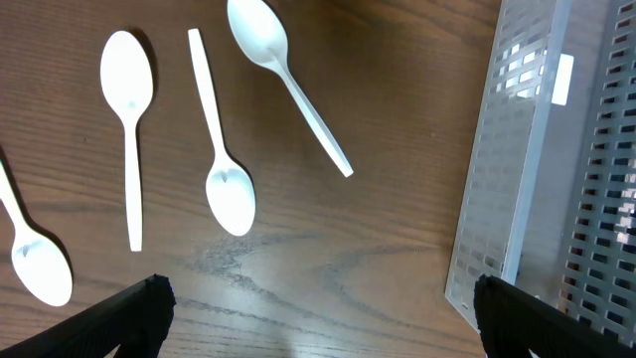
How far must you still advance to be level with the white spoon seen at x=229, y=183? About 16.3 centimeters.
What's the sideways correction so the jaws line up with the white spoon seen at x=229, y=183? Estimate: 7.4 centimeters to the left.
Relative to where the hand is now, is the white plastic utensil handle seen at x=131, y=158 left or right? I'm going with left.
How far in front of the end effector tip, along its axis, is the white plastic utensil handle seen at x=131, y=158? That'd be 16.4 centimeters.
